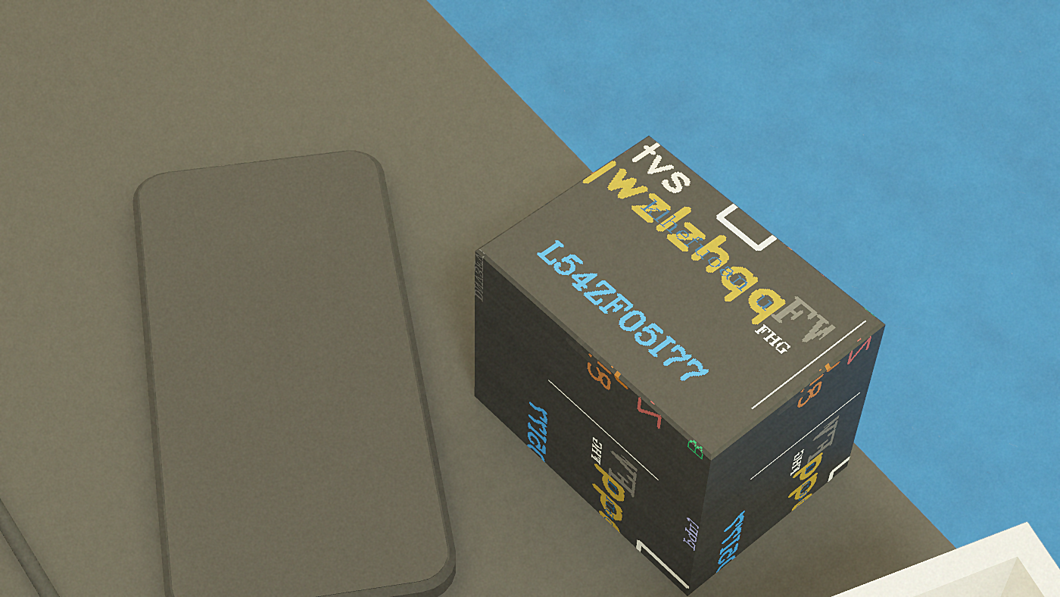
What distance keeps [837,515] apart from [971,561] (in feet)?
0.31

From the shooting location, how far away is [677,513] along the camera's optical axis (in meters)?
0.45

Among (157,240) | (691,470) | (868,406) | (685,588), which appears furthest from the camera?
(868,406)

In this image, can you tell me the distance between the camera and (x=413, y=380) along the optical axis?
49.8 centimetres

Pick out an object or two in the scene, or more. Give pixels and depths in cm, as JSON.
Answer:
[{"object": "phone", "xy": [287, 385], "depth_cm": 49.6}]

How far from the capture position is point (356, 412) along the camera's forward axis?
491 mm

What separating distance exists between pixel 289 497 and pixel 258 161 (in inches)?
4.37

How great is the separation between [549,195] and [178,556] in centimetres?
15.2

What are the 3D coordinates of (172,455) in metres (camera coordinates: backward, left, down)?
(-0.482, 0.088, 0.039)

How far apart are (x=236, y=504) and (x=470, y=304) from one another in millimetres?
89

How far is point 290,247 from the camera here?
0.52 meters

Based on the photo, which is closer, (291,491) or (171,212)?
(291,491)

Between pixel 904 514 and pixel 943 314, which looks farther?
pixel 943 314

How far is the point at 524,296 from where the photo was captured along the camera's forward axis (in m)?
0.45

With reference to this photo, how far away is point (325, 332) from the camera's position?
1.663 ft

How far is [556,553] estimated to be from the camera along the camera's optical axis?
47.7cm

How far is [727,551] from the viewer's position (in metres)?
0.47

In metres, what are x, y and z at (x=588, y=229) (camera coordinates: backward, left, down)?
(-0.463, -0.014, -0.016)
